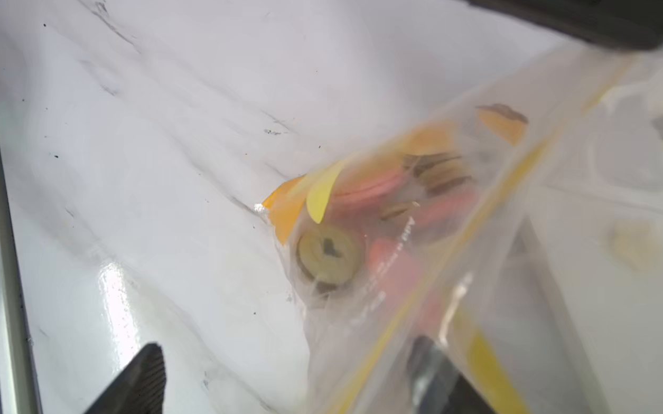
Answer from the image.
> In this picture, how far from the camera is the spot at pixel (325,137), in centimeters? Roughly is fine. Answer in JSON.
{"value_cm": 28}
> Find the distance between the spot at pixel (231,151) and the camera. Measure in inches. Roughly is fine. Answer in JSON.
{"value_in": 11}
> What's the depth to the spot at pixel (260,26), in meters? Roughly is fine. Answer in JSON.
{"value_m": 0.30}
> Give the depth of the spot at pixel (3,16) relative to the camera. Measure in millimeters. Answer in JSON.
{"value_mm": 275}
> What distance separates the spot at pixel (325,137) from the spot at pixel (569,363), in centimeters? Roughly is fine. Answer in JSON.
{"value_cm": 21}
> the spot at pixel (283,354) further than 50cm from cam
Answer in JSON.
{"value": false}
